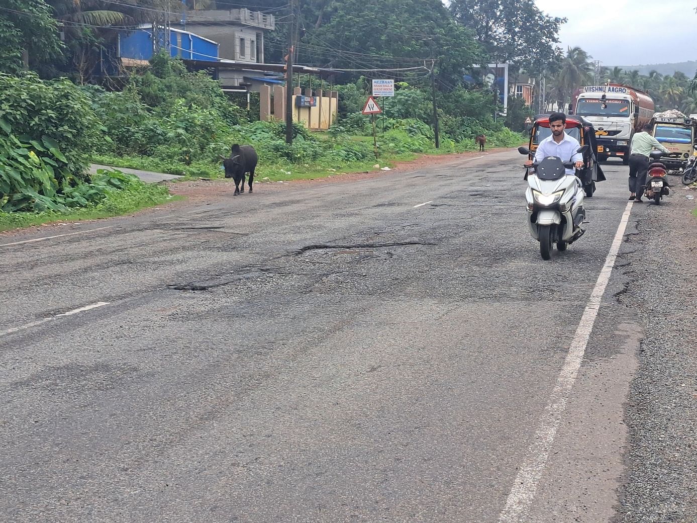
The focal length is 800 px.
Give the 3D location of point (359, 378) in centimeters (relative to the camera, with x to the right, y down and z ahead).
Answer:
(7, 81, 549)

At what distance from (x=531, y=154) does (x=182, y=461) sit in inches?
377

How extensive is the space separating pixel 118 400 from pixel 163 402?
0.95 ft

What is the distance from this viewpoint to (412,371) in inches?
223

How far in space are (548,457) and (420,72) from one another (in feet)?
197

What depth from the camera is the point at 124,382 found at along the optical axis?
538cm

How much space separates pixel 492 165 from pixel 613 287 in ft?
84.2

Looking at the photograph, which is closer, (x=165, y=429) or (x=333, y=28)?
(x=165, y=429)

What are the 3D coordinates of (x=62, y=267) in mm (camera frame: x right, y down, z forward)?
(-3443, 76, 9609)

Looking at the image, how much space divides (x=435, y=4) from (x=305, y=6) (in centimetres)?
1154

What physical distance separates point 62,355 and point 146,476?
7.58ft

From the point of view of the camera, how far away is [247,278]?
8898 millimetres

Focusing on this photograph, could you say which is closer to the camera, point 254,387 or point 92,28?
point 254,387

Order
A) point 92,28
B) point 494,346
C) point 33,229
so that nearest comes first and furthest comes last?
1. point 494,346
2. point 33,229
3. point 92,28

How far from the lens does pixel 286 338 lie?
6.47 meters

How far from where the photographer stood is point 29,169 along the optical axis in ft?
52.0

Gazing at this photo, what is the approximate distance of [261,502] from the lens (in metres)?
3.71

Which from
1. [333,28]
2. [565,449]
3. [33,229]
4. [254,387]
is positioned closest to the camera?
[565,449]

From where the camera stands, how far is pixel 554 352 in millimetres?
6090

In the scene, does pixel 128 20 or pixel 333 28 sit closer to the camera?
pixel 128 20

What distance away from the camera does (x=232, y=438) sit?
4.46 m

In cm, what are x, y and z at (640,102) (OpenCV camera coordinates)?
(1462, -793, 3991)

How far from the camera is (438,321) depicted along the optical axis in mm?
7047
